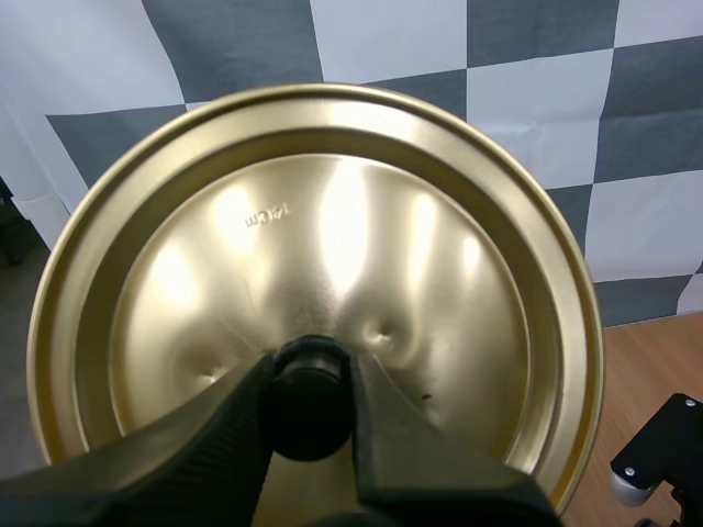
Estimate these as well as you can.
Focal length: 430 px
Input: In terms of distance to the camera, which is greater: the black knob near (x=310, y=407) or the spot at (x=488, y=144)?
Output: the spot at (x=488, y=144)
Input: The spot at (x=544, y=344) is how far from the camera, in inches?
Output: 5.9 in
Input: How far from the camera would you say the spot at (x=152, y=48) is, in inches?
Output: 16.7 in
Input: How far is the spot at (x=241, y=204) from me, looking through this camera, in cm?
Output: 15.4 cm
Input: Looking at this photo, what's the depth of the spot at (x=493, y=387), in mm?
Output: 152 mm
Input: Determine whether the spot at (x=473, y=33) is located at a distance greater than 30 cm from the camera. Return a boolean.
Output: true
